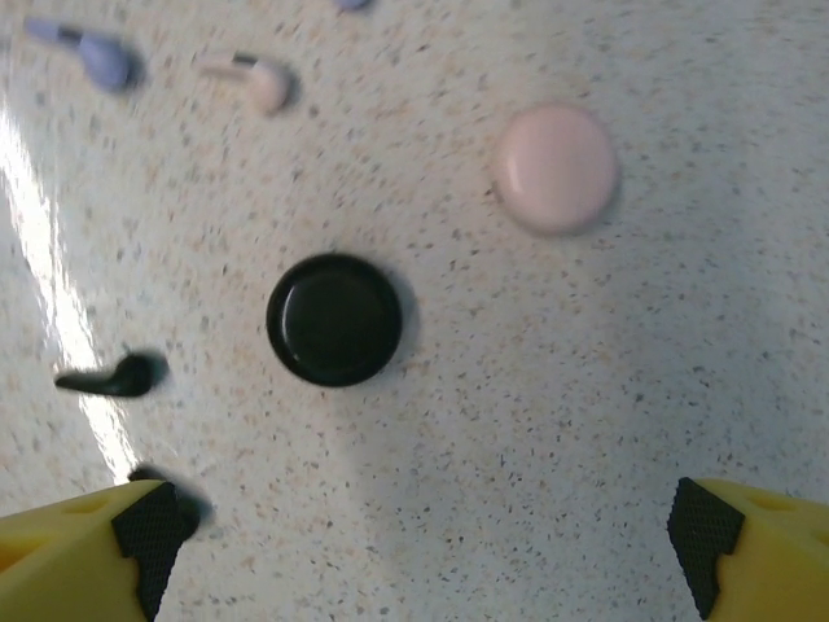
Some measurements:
[request] If the image centre were the origin and the x-axis pointed left, would the pink case @ 557,169's x value be positive or negative?
[reply] negative
[request] Swinging the camera left or right: which one points it more away from the black earbud @ 110,376?
[reply] right
[request] Would a small pan to the right move the pink case @ 557,169 closer to the edge of the picture?
[reply] no
